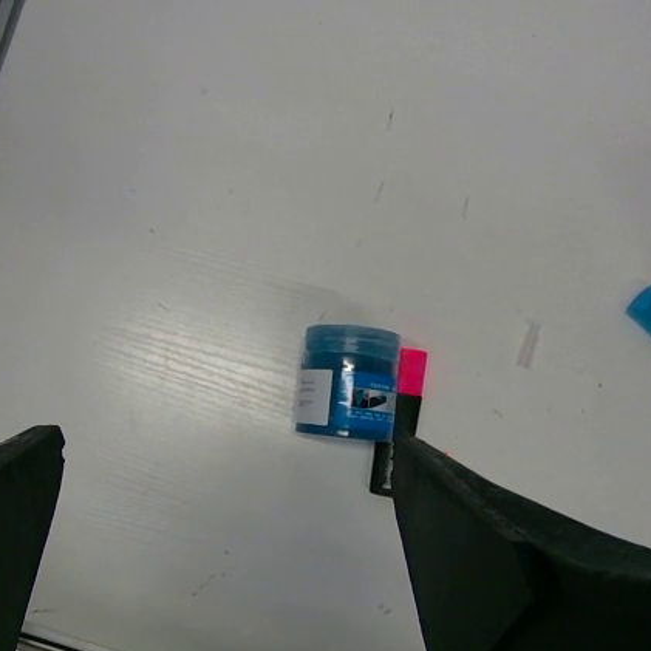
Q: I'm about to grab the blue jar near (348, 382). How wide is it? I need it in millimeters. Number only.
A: 62
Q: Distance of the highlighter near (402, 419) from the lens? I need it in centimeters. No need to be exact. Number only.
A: 42
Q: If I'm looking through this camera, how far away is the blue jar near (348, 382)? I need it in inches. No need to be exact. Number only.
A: 15
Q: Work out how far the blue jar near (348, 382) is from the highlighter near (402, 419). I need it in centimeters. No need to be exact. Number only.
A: 7
